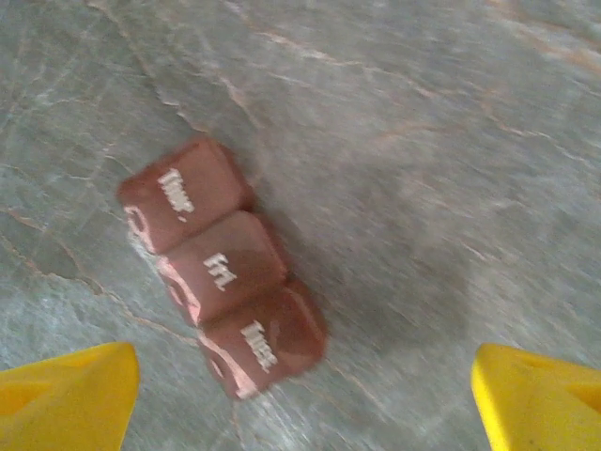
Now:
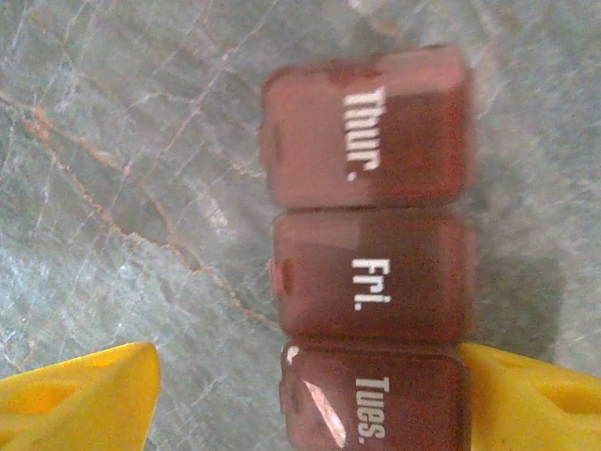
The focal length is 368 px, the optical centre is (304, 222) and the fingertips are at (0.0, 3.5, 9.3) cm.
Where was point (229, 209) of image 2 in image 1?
[117, 248]
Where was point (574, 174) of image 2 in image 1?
[315, 203]
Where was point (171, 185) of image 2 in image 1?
[76, 236]
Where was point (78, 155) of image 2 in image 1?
[7, 221]
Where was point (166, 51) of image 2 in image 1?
[66, 147]
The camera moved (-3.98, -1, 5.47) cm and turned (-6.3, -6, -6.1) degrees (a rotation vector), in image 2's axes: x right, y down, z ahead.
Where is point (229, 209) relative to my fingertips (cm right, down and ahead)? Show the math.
Match in image 1: (117, 248)
Lens distortion: small
With the camera's turn undone = (117, 248) rotated by (6.3, 6, 6.1) degrees = (163, 190)
Shift in x = 163 − 229 = -66 px
Pixels from centre = 163 − 304 = -141 px
Depth = (focal length × move right − pixels from centre × move ahead) ÷ shift = (368 × (-3.98) − (-141) × 5.47) ÷ (-66) = (-1464.64 − (-771.27)) ÷ (-66) = -693.37 ÷ (-66) = 10.5 cm
Right of the camera = (x − centre x) × depth ÷ focal length = (229 − 304) × 10.5 ÷ 368 = -2.1 cm
Down from the camera = (y − centre y) × depth ÷ focal length = (209 − 222) × 10.5 ÷ 368 = -0.4 cm
From the fingertips = (right, down, depth) − fingertips = (-2.1, -0.4, 10.5) − (0.0, 3.5, 9.3) = (-2.1, -3.9, 1.2) cm
If I closed now, would that point be between the fingertips? no
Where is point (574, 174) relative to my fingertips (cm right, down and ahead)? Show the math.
Match in image 1: (315, 203)
Lens distortion: small
With the camera's turn undone = (315, 203) rotated by (6.3, 6, 6.1) degrees = (358, 165)
Shift in x = 358 − 574 = -216 px
Pixels from centre = 358 − 304 = 54 px
Depth = (focal length × move right − pixels from centre × move ahead) ÷ shift = (368 × (-3.98) − 54 × 5.47) ÷ (-216) = (-1464.64 − 295.38) ÷ (-216) = -1760.02 ÷ (-216) = 8.1 cm
Right of the camera = (x − centre x) × depth ÷ focal length = (574 − 304) × 8.1 ÷ 368 = 5.9 cm
Down from the camera = (y − centre y) × depth ÷ focal length = (174 − 222) × 8.1 ÷ 368 = -1.1 cm
From the fingertips = (right, down, depth) − fingertips = (5.9, -1.1, 8.1) − (0.0, 3.5, 9.3) = (5.9, -4.6, -1.2) cm
If I closed now, would that point be between the fingertips? no
